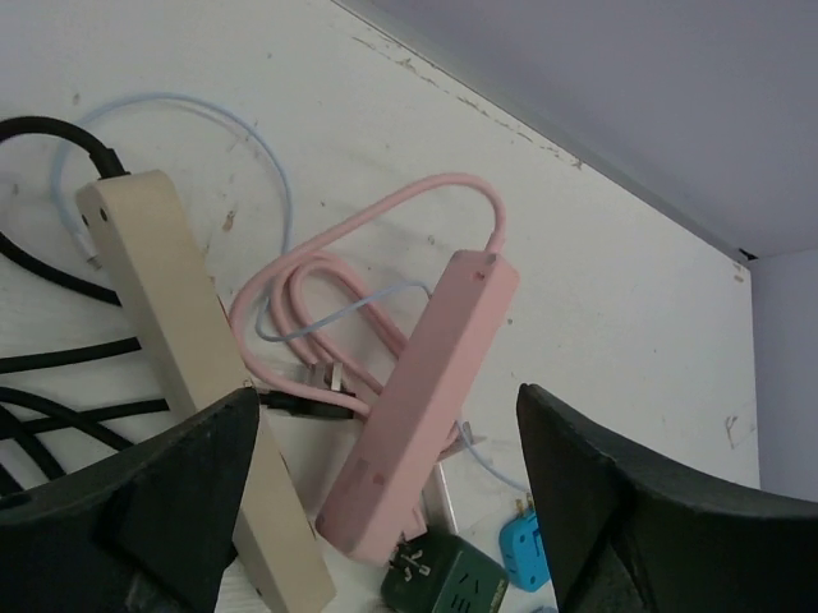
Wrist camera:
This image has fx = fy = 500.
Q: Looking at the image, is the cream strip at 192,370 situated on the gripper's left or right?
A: left
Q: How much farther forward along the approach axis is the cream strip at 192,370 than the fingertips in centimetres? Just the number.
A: 4.6
